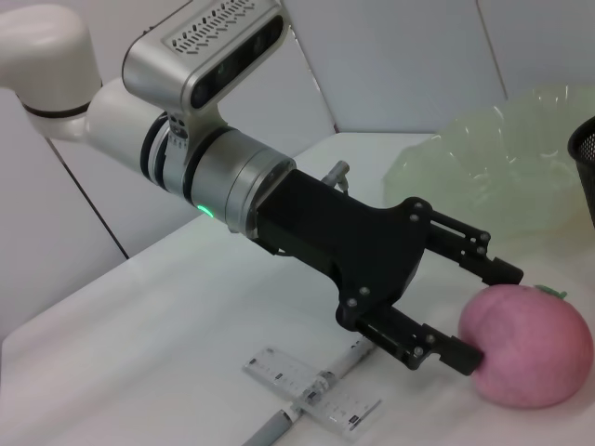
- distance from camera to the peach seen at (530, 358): 10.9 inches
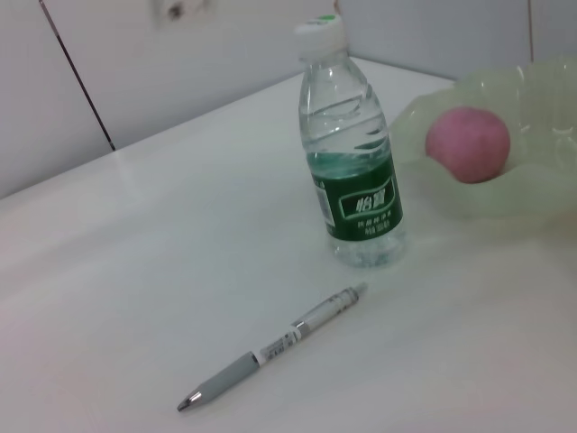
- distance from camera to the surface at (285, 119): 28.8 inches
